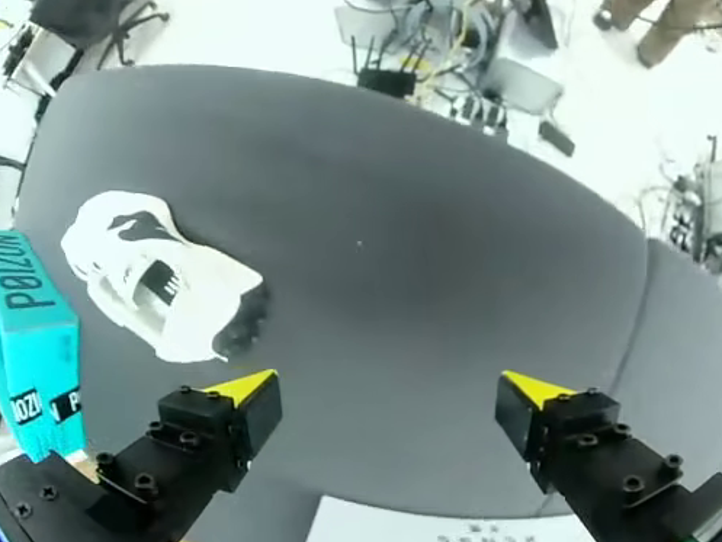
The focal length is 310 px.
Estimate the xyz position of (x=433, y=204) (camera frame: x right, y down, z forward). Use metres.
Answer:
(0.063, -0.059, 0.260)

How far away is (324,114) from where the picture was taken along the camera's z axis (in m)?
0.272

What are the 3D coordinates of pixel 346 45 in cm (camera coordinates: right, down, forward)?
(-7.9, -84.7, 93.3)

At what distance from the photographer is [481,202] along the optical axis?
0.838 feet

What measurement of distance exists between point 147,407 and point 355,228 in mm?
354

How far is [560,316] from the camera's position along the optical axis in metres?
0.245

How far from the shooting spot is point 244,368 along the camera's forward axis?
0.281 m

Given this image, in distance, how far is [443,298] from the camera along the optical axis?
0.259m

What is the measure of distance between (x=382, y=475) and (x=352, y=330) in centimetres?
16.0

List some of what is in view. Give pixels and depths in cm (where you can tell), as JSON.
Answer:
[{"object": "shoe", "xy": [157, 285], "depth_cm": 25.3}, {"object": "shoebox", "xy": [25, 327]}]

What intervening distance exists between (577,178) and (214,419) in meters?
1.282

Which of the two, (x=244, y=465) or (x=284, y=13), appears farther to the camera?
(x=284, y=13)

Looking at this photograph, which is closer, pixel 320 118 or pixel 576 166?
pixel 320 118

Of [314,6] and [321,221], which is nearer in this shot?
[321,221]

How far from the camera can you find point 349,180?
0.882 feet

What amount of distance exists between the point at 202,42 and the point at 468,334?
70.92 inches

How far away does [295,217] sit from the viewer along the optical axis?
274mm

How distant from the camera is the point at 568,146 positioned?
0.925m
